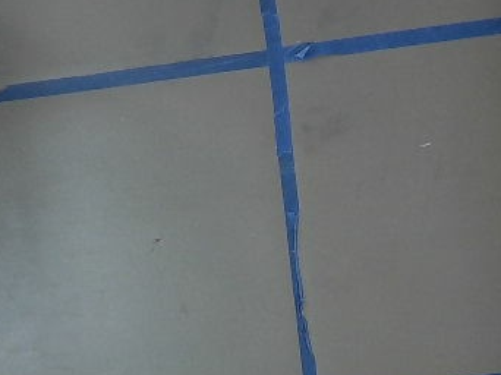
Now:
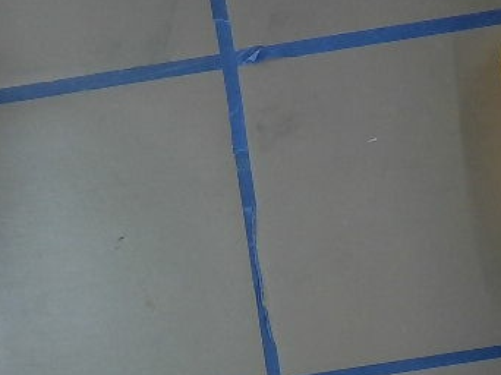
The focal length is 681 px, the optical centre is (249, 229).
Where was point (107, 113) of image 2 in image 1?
[147, 109]
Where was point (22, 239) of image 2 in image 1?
[55, 238]
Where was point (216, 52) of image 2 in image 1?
[262, 47]
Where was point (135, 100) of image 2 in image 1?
[176, 96]
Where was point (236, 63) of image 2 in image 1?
[284, 60]
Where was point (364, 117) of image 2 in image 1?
[417, 121]
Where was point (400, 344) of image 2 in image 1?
[447, 362]
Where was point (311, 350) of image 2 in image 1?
[351, 365]
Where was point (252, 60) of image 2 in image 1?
[301, 57]
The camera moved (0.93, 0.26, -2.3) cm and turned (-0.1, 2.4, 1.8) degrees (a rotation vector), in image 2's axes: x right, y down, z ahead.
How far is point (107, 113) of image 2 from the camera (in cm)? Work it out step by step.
Same point in image 1: (147, 109)
Lens distortion: small
Corrected for the turn = (147, 109) rotated by (0.1, -2.4, -1.8) degrees = (114, 111)
Shift in x = 114 - 107 = 7 px, too small to triangulate
Depth ≈ 46.3 cm
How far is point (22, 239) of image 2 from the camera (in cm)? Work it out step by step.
Same point in image 1: (55, 238)
Lens distortion: small
Corrected for the turn = (55, 238) rotated by (0.1, -2.4, -1.8) degrees = (24, 244)
Shift in y = 244 - 239 = 5 px, too small to triangulate
Depth ≈ 48.1 cm
